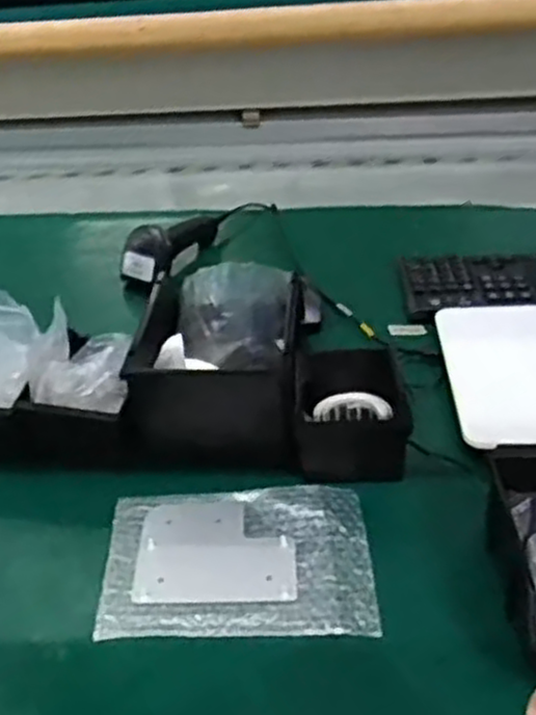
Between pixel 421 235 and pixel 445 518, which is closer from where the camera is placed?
pixel 445 518

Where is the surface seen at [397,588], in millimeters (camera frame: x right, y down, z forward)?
(102, 184, 645)

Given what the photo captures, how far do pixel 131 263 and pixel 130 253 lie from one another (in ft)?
0.049

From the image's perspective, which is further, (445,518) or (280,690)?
(445,518)

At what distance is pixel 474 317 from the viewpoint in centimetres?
92.8

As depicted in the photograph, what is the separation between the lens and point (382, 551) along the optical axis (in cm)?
67.8

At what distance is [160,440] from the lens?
29.54 inches

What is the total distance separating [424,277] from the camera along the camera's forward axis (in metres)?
1.029

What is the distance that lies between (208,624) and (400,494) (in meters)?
0.217

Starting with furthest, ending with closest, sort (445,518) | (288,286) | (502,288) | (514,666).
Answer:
(502,288)
(288,286)
(445,518)
(514,666)

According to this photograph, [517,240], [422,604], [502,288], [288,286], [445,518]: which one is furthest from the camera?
[517,240]

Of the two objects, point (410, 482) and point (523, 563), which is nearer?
point (523, 563)

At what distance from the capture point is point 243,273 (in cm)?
81.6

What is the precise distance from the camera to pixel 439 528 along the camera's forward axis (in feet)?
2.279

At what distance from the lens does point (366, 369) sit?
81.6 cm

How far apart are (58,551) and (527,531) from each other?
39.1 centimetres

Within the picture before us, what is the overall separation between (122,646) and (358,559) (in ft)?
0.672

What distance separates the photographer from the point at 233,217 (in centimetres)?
127.9

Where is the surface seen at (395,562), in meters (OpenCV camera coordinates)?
(0.104, 0.169, 0.667)

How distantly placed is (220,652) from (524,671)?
0.213m

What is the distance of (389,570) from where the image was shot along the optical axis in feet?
2.172

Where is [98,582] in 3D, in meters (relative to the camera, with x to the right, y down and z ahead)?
(-0.142, 0.188, 0.664)

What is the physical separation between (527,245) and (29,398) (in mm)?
974
